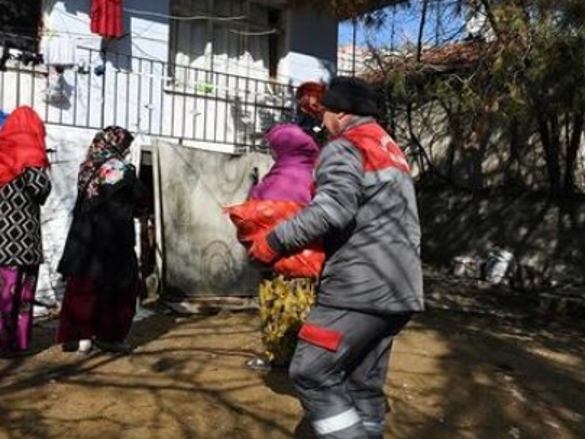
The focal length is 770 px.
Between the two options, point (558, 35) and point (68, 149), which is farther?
point (68, 149)

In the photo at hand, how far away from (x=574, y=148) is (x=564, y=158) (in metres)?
0.92

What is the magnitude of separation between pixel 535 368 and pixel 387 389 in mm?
1740

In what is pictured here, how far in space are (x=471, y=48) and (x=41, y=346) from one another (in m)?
5.48

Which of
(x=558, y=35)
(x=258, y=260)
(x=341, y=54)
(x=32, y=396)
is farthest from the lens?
(x=341, y=54)

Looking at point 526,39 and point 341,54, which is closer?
point 526,39

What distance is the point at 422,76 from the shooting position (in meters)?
8.02

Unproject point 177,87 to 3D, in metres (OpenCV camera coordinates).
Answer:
(-1.43, -1.63, 9.48)

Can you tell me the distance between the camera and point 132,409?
12.8ft

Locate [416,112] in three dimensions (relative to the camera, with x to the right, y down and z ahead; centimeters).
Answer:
(180, -156, 1140)

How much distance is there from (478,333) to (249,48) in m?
5.40

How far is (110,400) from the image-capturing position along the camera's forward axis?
4005 millimetres

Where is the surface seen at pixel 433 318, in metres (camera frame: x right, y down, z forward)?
(1.38, 0.97, 7.69)

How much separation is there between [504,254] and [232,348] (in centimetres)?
625

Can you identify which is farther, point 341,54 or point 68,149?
point 341,54

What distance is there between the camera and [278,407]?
4107 mm

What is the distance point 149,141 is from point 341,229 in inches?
203

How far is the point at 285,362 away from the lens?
4708 mm

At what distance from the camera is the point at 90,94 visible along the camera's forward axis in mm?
8522

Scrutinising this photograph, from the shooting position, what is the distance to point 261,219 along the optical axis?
3570mm

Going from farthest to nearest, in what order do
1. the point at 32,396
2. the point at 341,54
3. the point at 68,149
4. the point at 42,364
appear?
the point at 341,54 → the point at 68,149 → the point at 42,364 → the point at 32,396

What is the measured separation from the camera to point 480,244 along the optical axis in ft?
37.7

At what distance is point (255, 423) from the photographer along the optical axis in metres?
3.88
